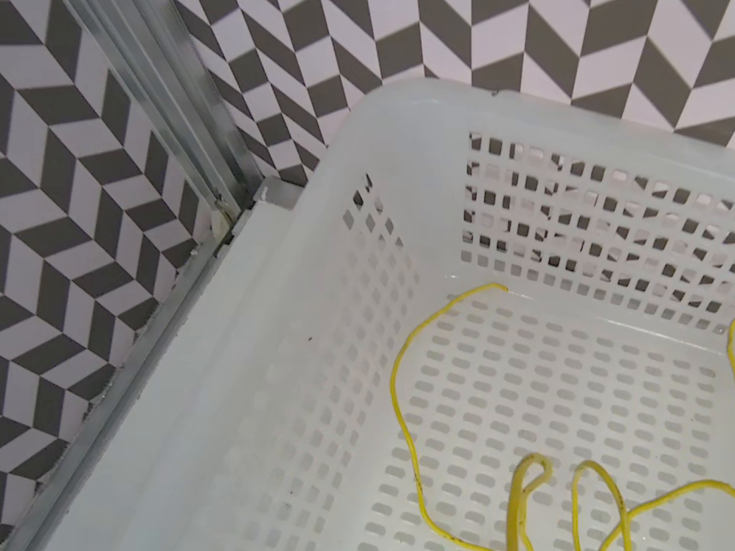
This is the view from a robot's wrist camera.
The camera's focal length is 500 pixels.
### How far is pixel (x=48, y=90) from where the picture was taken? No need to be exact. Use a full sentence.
Pixel (x=48, y=90) sits 35cm from the camera.

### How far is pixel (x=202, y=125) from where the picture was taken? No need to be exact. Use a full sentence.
Pixel (x=202, y=125) is at a depth of 41cm.

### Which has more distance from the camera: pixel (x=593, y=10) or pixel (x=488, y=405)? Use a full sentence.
Between pixel (x=488, y=405) and pixel (x=593, y=10), the more distant from the lens is pixel (x=488, y=405).

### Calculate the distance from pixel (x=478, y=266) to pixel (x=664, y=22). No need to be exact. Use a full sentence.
The estimated distance from pixel (x=664, y=22) to pixel (x=478, y=266) is 16cm.

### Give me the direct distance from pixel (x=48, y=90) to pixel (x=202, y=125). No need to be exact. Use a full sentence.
The vector from pixel (x=48, y=90) to pixel (x=202, y=125) has a length of 9cm.

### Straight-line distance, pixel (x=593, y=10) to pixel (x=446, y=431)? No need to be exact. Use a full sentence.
The real-world distance between pixel (x=593, y=10) and pixel (x=446, y=431) is approximately 22cm.

